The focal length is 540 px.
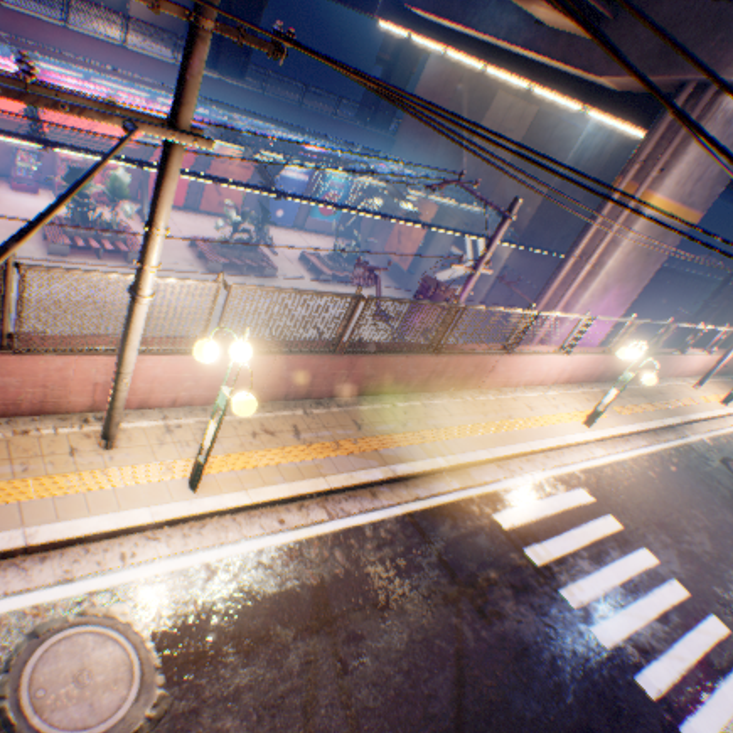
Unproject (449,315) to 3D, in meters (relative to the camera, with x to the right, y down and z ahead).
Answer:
(1.51, -0.94, 10.44)

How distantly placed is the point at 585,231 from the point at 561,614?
11700mm

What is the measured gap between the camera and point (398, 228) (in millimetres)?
34782

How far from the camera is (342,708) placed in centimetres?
571

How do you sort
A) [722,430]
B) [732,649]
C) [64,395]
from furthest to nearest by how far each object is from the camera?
1. [722,430]
2. [732,649]
3. [64,395]

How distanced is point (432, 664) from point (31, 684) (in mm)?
4456

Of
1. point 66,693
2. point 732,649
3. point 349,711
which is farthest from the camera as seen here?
point 732,649

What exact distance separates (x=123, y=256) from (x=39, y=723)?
22.3 meters

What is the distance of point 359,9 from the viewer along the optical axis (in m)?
25.4

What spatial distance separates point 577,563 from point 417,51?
4368cm

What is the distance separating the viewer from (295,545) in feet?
23.7

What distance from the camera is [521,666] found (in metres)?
7.26

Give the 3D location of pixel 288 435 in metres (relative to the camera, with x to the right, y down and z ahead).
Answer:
(-1.30, 1.14, 8.73)

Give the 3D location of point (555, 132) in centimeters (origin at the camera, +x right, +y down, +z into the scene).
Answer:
(916, -1153, 2804)

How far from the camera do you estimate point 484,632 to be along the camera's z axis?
7443 mm

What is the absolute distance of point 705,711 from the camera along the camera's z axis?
8060mm

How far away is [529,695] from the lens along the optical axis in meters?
6.94

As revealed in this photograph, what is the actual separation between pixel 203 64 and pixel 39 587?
17.6 ft

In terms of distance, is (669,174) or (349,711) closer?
(349,711)

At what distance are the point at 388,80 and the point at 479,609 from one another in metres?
44.5

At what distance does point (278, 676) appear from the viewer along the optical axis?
5.67 m

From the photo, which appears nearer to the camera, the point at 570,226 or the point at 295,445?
the point at 295,445
